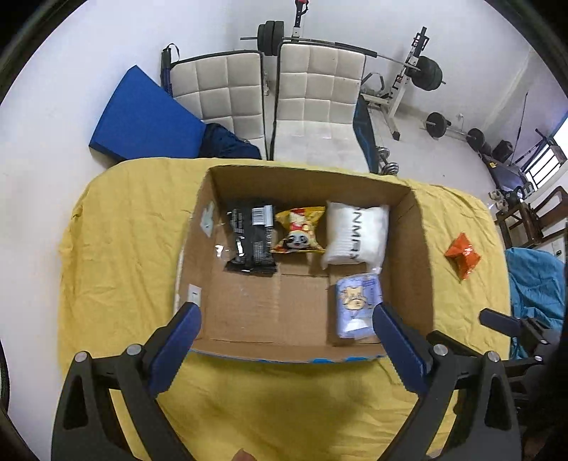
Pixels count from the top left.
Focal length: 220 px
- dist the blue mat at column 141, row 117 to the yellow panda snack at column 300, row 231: 24.8 in
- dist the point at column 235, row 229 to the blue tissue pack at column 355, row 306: 9.5 in
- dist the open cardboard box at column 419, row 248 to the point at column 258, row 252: 10.1 in
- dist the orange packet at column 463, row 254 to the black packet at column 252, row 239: 18.3 in
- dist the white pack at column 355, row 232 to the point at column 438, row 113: 93.1 in
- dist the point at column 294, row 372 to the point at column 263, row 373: 2.0 in
